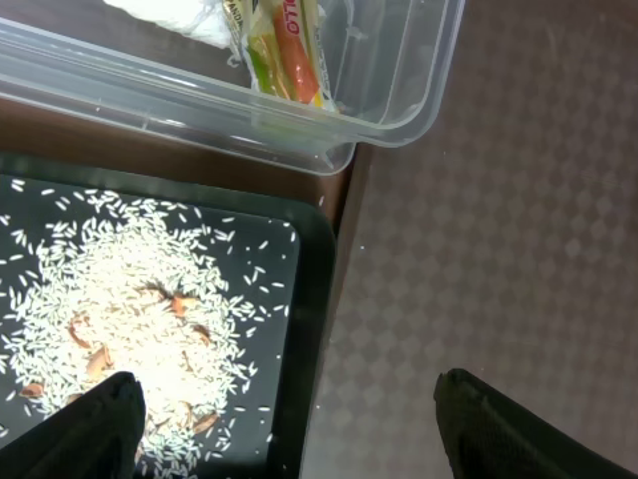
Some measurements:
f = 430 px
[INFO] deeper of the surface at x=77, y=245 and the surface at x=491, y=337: surface at x=491, y=337
